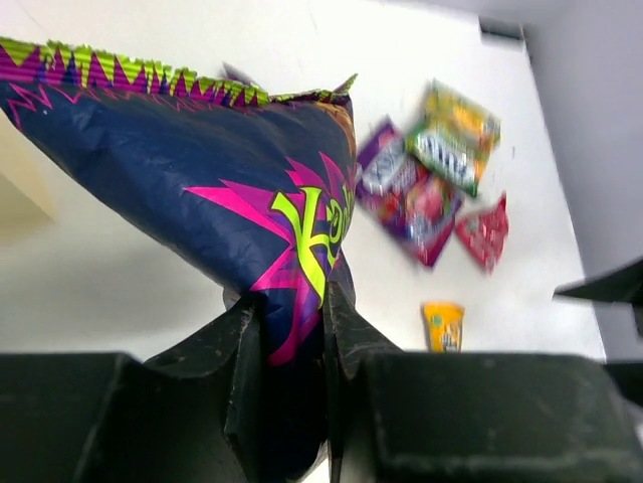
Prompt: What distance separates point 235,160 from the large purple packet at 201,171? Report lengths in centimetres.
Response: About 1.2 centimetres, straight-line.

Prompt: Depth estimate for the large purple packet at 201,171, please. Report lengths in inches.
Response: Looks like 4.3 inches.

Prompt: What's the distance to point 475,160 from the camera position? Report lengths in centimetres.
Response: About 55.9 centimetres.

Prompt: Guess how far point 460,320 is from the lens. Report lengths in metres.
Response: Around 0.531 metres.

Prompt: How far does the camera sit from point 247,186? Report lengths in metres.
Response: Depth: 0.114 metres.

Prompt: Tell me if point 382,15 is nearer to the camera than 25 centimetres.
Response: no

